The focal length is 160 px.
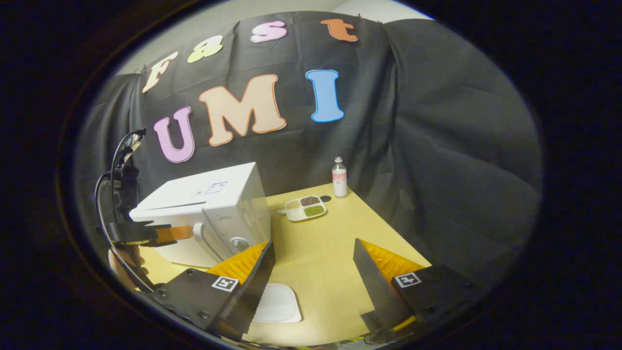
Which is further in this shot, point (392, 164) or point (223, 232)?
point (392, 164)

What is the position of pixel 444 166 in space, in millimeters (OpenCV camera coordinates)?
(622, -68, 522)

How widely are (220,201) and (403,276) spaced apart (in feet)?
1.016

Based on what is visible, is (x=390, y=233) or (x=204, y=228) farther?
(x=390, y=233)

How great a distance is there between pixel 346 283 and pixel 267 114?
0.739 m

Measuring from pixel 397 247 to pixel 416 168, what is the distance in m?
0.534

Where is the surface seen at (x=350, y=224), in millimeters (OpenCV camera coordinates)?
(134, 175, 498)

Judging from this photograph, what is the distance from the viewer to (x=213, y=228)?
270mm

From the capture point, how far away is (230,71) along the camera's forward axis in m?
0.480

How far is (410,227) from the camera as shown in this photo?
794 mm

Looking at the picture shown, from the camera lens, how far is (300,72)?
553mm

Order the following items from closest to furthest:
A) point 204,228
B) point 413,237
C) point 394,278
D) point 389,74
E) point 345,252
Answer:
point 394,278
point 204,228
point 345,252
point 389,74
point 413,237

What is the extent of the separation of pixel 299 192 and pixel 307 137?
1.007ft

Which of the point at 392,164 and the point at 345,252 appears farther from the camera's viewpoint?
the point at 392,164

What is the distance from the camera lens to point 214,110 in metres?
0.539

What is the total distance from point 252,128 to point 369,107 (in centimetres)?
57.3

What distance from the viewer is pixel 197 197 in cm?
29.3

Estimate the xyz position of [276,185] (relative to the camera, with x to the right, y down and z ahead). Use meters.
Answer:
(-0.171, 0.039, 0.760)

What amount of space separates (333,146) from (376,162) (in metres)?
0.287

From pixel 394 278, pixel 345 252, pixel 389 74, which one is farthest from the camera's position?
pixel 389 74

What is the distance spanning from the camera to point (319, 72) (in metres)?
0.566

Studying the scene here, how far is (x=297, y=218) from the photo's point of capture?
563 mm

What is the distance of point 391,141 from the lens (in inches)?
30.62
